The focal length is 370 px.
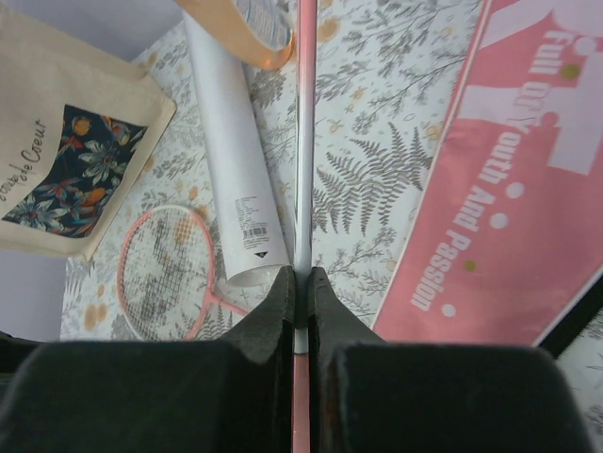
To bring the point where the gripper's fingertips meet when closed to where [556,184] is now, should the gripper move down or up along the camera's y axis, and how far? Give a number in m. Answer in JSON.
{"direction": "up", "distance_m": 0.051}

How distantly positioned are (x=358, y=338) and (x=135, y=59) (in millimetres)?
780

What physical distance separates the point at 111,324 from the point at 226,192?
1.213 ft

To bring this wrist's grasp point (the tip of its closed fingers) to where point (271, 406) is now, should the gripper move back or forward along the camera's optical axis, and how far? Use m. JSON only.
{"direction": "back", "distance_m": 0.095}

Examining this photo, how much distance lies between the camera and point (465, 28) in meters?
0.324

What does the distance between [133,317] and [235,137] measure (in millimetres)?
334

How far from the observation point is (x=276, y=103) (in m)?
0.451

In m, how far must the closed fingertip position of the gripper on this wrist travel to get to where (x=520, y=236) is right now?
0.189

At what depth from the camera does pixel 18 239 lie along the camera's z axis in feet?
1.887

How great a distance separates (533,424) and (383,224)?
31.7 centimetres

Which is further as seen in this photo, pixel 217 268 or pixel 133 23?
pixel 133 23

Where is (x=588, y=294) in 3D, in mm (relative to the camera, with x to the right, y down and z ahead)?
(181, 41, 234)

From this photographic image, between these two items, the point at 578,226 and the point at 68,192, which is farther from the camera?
the point at 68,192

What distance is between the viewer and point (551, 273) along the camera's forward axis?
245 millimetres

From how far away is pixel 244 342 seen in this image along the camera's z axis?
0.253 feet

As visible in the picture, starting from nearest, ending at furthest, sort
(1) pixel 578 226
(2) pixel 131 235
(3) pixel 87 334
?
(1) pixel 578 226 < (2) pixel 131 235 < (3) pixel 87 334

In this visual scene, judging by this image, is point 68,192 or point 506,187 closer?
point 506,187

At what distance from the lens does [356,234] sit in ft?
1.171

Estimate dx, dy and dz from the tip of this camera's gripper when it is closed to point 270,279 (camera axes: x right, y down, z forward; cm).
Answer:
(-3.6, 3.5, 26.2)

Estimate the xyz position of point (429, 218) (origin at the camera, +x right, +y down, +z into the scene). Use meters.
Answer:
(0.100, -0.010, 0.297)

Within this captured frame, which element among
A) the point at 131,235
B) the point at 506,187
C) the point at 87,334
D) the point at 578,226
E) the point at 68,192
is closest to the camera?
the point at 578,226

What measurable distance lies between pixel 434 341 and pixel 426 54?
0.258m

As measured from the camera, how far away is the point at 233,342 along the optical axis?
0.076 metres

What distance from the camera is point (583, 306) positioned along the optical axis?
0.235m

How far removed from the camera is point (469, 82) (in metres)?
0.297

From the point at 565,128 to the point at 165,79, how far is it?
0.582 metres

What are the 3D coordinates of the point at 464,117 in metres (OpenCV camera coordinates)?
(0.128, -0.091, 0.295)
